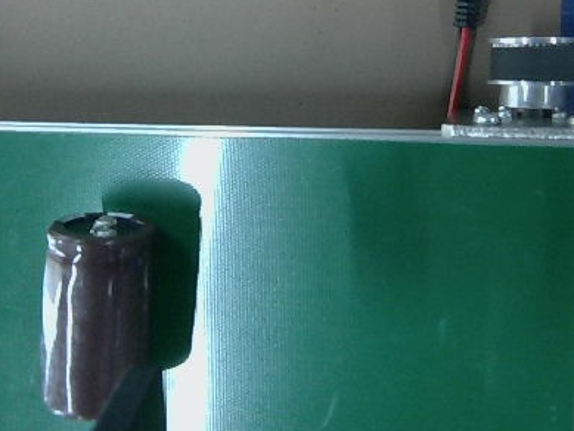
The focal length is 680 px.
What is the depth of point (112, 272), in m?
0.195
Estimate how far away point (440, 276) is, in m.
0.191
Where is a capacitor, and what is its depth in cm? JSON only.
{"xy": [96, 279], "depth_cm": 19.4}
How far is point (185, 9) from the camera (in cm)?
27.1
